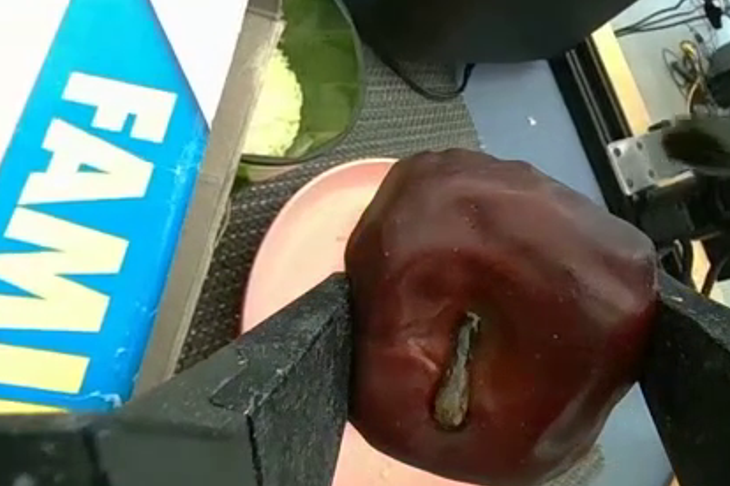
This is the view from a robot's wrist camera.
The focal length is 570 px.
Question: Tell me the width of the small dark red apple located at (499, 270) in the real world.
Answer: Looks like 4.8 centimetres.

Question: Tell me the distance from the viewpoint to the small dark red apple located at (499, 270).
Answer: Roughly 8.8 centimetres from the viewpoint.

